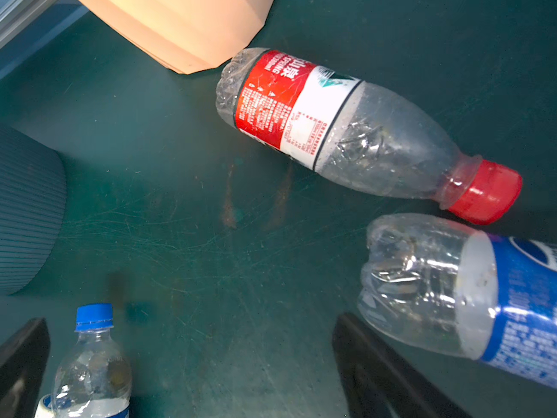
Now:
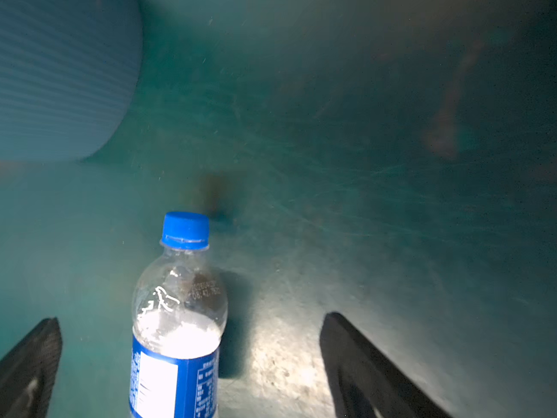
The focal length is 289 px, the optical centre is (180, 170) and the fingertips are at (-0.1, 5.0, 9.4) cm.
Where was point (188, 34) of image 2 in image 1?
[95, 179]
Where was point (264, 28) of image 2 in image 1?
[137, 170]
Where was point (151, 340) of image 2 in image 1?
[68, 415]
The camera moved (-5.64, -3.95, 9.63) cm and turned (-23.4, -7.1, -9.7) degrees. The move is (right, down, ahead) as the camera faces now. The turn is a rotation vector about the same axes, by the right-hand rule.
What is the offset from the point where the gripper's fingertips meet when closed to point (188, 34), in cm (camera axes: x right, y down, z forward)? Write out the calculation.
Match in image 1: (95, 179)
Lens distortion: small
Without the rotation = (95, 179) rotated by (23.4, 7.1, 9.7) degrees = (138, 45)
Parallax in x = 138 − 188 = -50 px
Pixels from centre = 138 − 180 = -42 px
Depth = (focal length × move right − pixels from centre × move ahead) / parallax = (289 × (-5.64) − (-42) × 9.63) / (-50) = (-1629.96 − (-404.46)) / (-50) = -1225.5 / (-50) = 24.5 cm
Right of the camera ≈ 0.7 cm
Down from the camera ≈ -10.8 cm
Offset = (right, down, depth) − fingertips = (0.7, -10.8, 24.5) − (-0.1, 5.0, 9.4) = (0.8, -15.8, 15.1) cm
Between the fingers? no
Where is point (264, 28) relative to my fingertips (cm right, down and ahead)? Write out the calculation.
Match in image 1: (137, 170)
Lens distortion: small
Without the rotation = (137, 170) rotated by (23.4, 7.1, 9.7) degrees = (183, 41)
Parallax in x = 183 − 264 = -81 px
Pixels from centre = 183 − 180 = 3 px
Depth = (focal length × move right − pixels from centre × move ahead) / parallax = (289 × (-5.64) − 3 × 9.63) / (-81) = (-1629.96 − 28.89) / (-81) = -1658.85 / (-81) = 20.5 cm
Right of the camera ≈ 5.9 cm
Down from the camera ≈ -9.4 cm
Offset = (right, down, depth) − fingertips = (5.9, -9.4, 20.5) − (-0.1, 5.0, 9.4) = (6.0, -14.4, 11.1) cm
Between the fingers? no
